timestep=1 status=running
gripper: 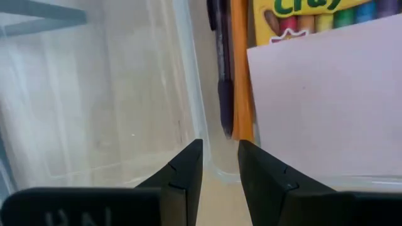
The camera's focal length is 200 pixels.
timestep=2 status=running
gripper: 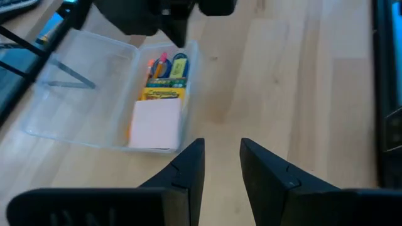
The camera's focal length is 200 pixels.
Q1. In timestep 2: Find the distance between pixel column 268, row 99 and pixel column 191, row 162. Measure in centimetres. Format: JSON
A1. {"result_cm": 26.8}

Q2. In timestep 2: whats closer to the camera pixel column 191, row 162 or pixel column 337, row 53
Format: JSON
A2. {"result": "pixel column 191, row 162"}

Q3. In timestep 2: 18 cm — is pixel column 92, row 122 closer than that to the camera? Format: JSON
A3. {"result": false}

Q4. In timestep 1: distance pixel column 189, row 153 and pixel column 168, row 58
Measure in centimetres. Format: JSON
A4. {"result_cm": 11.2}

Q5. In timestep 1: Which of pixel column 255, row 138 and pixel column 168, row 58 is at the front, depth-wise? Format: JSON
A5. {"result": "pixel column 255, row 138"}

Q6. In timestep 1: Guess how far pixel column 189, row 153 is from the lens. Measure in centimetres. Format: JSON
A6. {"result_cm": 8.8}

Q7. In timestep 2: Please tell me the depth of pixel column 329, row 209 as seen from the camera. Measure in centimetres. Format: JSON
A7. {"result_cm": 4.0}

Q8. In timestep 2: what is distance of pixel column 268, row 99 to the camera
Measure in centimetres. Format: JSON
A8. {"result_cm": 32.0}

